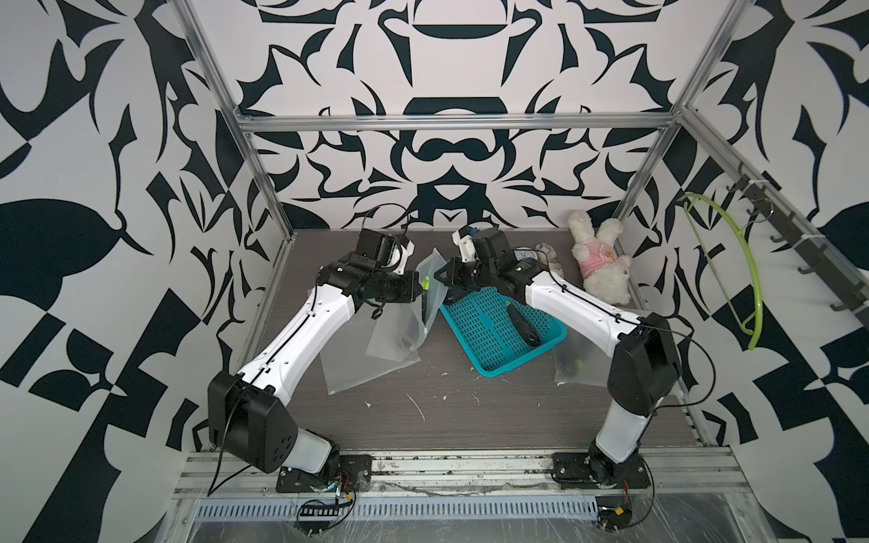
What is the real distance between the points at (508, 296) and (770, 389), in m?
0.593
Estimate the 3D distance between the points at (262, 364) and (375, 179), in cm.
77.3
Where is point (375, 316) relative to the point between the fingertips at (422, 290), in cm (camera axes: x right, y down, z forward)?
-8.7, 4.2, -12.4
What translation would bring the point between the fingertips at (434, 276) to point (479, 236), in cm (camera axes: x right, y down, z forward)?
8.8, -8.3, -17.2
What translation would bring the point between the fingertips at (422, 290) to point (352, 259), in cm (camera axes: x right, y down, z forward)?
-11.7, -7.0, -18.3
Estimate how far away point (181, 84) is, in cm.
77.1
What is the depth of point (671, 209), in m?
0.974
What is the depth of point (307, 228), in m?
1.239
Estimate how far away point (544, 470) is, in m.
0.769
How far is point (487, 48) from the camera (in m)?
0.810
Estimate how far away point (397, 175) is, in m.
1.097
